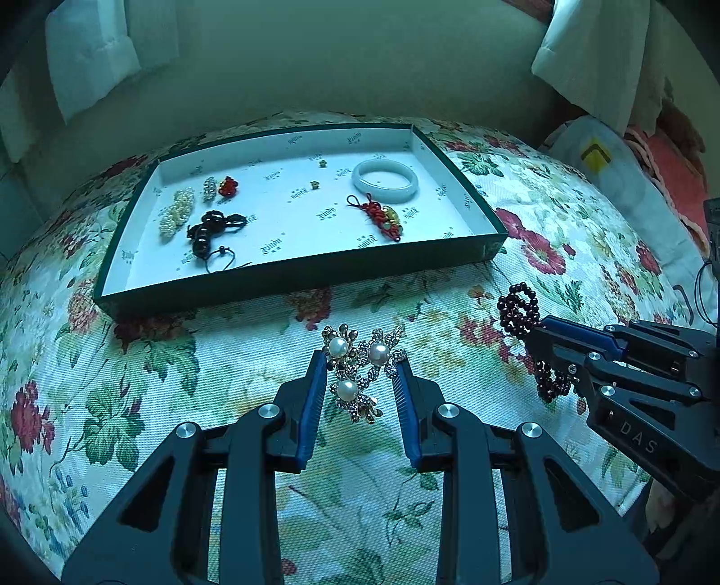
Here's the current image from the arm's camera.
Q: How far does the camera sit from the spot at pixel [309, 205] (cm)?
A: It's roughly 24.7 cm from the lens.
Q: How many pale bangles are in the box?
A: There is one pale bangle in the box.
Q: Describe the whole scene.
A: A shallow dark green box with a white printed interior sits on a floral cloth, holding several pieces of jewelry, including a pale bangle and a red knotted ornament. In front of it, a gripper holds a silvery piece of jewelry with pearl-like beads between its jaws. On the right, another gripper holds a string of dark beads.
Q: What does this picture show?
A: Two grippers are holding pieces of jewelry over a floral cloth, near an open box with more jewelry inside.
